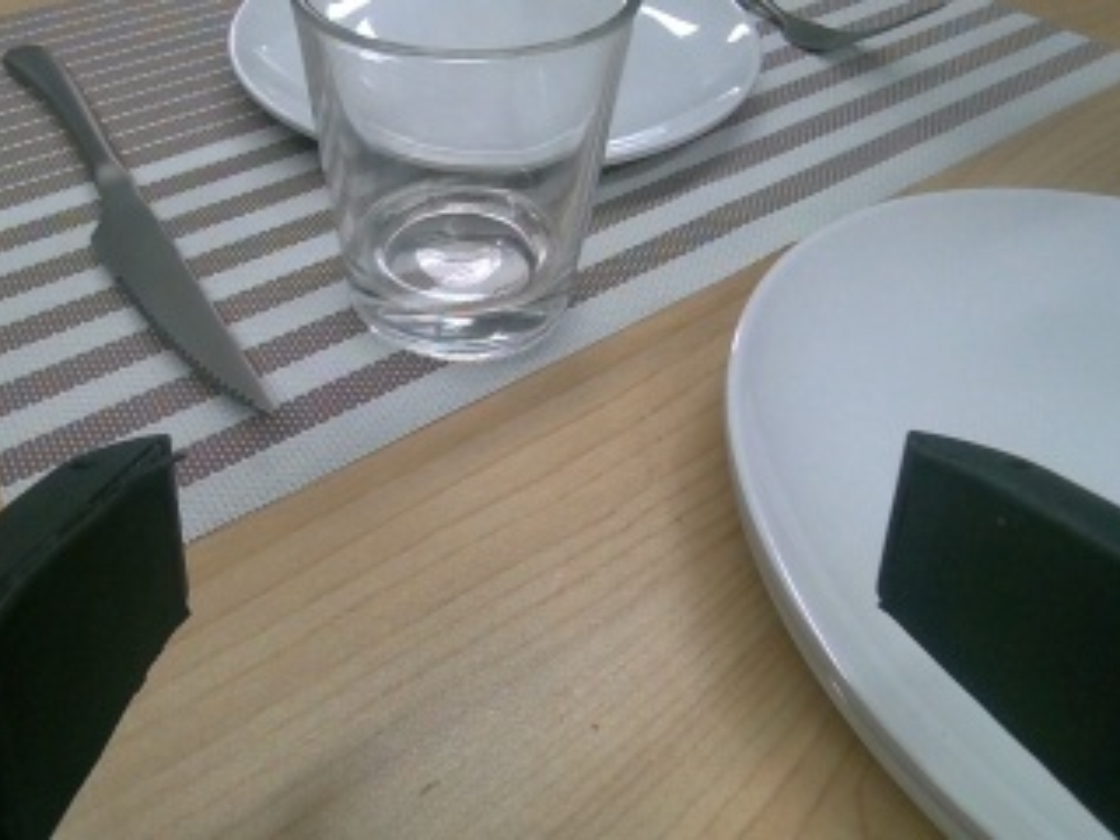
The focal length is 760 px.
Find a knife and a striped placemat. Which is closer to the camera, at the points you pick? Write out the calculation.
Knife: at (134, 250), depth ≈ 22.3 cm
Striped placemat: at (852, 124), depth ≈ 28.1 cm
Compare the depths: 22.3 < 28.1
Closer to the camera: knife
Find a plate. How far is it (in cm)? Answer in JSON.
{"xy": [971, 316], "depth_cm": 20.7}
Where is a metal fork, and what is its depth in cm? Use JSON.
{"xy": [810, 36], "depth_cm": 32.2}
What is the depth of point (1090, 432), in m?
0.19
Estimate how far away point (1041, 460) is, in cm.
18.2
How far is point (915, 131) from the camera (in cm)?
27.9
